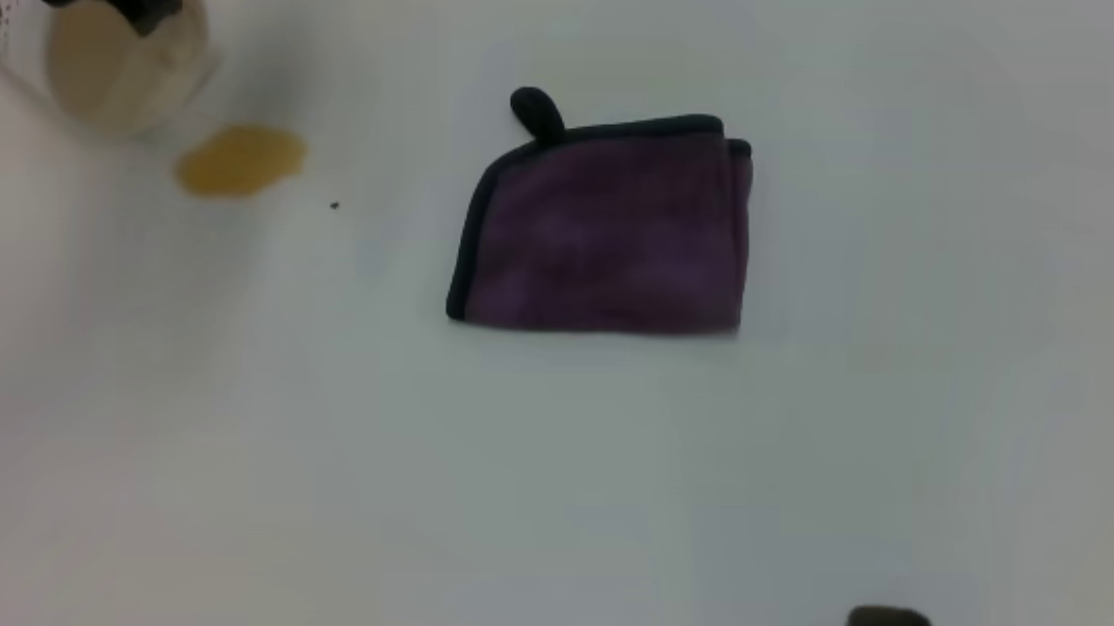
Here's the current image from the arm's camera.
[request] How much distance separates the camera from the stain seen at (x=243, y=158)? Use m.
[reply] Depth: 0.611 metres.
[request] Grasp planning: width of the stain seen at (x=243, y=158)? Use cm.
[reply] 5.7 centimetres, roughly.
